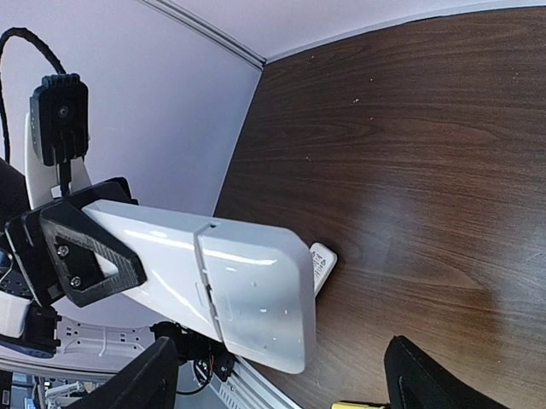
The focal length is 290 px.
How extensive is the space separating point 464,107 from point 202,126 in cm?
62.3

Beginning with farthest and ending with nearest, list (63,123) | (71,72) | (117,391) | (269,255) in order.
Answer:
(71,72)
(63,123)
(269,255)
(117,391)

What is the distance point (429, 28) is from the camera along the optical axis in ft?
1.296

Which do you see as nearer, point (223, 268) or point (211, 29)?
point (223, 268)

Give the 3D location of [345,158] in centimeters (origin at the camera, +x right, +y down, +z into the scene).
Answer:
(11.4, -7.4, 46.8)

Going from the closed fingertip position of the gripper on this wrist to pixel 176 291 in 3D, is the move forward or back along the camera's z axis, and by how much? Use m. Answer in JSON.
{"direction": "forward", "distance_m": 0.024}

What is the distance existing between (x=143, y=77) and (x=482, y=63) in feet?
2.333

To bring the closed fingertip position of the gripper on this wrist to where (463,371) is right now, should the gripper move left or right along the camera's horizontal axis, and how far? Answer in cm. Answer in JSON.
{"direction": "right", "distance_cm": 21.3}

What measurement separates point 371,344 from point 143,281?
32.9 cm

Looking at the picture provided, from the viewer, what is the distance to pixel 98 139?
57.8cm

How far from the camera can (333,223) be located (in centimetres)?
45.1

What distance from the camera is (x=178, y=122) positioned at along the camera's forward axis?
27.51 inches

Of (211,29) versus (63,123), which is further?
(211,29)

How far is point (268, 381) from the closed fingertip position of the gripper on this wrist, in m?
0.446

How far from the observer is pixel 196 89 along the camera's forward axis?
0.717 m

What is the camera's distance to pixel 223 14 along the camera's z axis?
0.627m

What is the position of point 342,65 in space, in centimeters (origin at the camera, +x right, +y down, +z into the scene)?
(13.3, -28.0, 53.4)

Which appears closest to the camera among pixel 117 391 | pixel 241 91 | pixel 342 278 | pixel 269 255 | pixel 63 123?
pixel 117 391

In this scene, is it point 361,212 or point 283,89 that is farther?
point 283,89

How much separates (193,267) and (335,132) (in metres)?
0.445

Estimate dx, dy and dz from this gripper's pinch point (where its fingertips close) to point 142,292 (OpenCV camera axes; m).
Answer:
(-0.071, -0.008, 0.042)

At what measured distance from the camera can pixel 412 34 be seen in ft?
1.378

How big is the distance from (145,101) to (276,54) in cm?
38.3

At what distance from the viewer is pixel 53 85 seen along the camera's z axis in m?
0.122

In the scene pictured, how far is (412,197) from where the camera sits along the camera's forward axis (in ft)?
1.192

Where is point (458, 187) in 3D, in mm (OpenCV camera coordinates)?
(230, -20, 317)

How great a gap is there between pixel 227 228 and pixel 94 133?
645 mm
